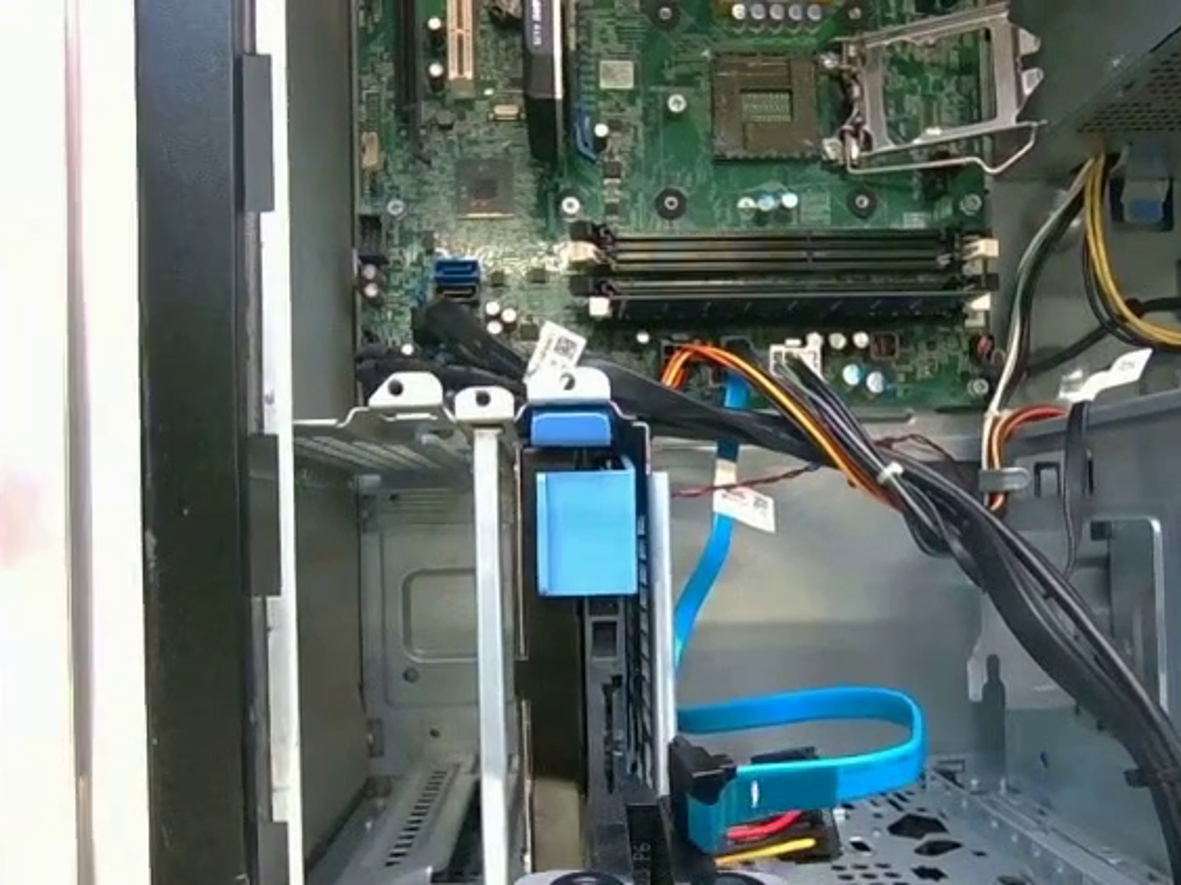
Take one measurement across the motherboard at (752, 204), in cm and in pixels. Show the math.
True size: about 24.2 cm
Opposite edges: (359, 204), (986, 204)
Apparent size = 986 - 359 = 627 px
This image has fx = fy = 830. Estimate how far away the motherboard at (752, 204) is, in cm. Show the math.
Depth = focal length * true size / apparent size = 830 * 24.2 / 627 = 32.0 cm
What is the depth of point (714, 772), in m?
0.161
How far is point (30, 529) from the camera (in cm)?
32.6
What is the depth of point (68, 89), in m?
0.331
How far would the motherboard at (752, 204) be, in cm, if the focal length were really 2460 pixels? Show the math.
Depth = focal length * true size / apparent size = 2460 * 24.2 / 627 = 94.9 cm
